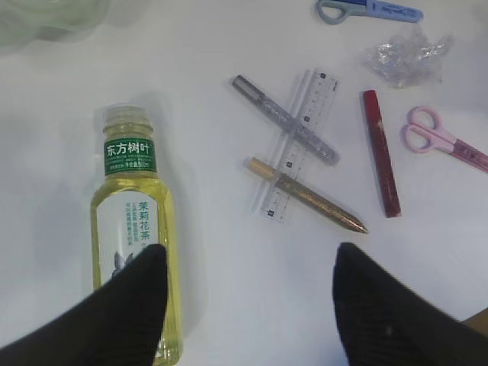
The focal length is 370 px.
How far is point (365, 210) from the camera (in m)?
0.372
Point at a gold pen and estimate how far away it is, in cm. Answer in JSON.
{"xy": [336, 213], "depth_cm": 35.6}
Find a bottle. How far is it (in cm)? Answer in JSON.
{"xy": [131, 211], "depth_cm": 27.8}
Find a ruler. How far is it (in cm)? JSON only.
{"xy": [319, 94], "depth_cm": 37.6}
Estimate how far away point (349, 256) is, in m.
0.107
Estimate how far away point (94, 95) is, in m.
0.354
